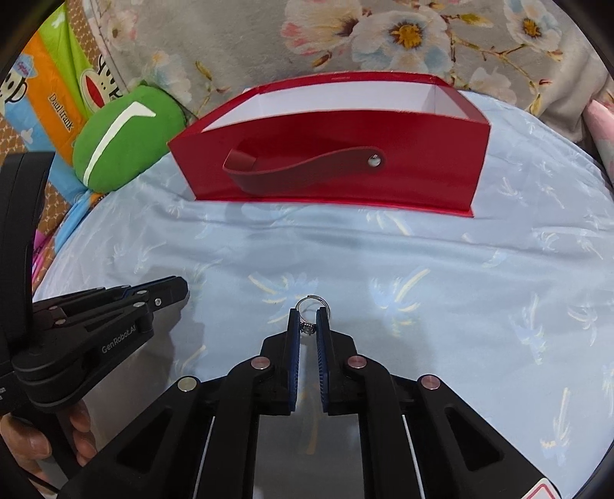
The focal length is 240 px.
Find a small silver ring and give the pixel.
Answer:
(312, 299)

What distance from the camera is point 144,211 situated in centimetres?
30.9

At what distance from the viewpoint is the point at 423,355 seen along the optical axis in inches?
4.68

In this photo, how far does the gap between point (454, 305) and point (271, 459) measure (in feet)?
0.476

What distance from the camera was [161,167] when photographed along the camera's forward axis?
0.427m

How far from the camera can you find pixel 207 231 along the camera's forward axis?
231 mm

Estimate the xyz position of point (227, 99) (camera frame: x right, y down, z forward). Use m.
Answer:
(-0.208, -0.409, 0.487)

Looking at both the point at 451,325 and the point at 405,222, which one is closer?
the point at 451,325

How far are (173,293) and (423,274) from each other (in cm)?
18.1

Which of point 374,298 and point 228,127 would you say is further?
point 228,127

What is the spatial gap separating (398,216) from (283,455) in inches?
7.72

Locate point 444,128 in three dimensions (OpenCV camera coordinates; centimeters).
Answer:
(10.0, -9.6, 13.5)

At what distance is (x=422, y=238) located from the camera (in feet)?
0.564

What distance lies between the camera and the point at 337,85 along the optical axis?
32.0 centimetres

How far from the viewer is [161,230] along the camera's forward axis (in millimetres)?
256

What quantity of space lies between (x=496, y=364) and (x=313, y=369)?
11.5 cm

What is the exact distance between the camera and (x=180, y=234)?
240 mm

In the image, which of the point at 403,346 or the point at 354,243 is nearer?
the point at 403,346
